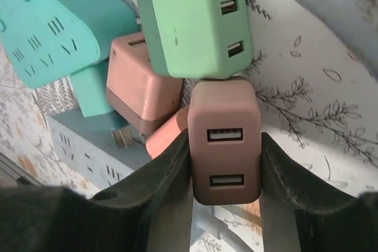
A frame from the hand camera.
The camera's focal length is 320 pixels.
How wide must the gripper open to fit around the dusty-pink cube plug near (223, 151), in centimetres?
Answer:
Something like 2.6cm.
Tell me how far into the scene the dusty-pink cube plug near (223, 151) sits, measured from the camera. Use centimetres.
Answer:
It's about 11.5cm away.
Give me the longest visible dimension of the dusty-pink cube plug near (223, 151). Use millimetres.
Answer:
It's 49mm long.
